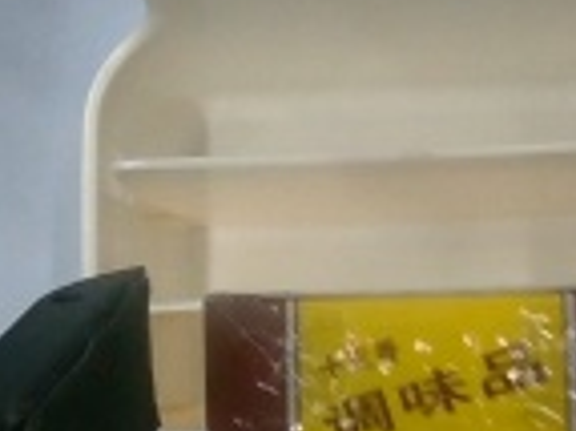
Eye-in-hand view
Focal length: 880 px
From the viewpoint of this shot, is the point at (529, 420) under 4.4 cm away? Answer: no
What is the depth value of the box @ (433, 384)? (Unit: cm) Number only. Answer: 11.0
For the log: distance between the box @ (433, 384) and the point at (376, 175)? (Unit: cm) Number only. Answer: 8.3
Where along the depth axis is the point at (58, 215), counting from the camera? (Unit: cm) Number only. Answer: 25.0
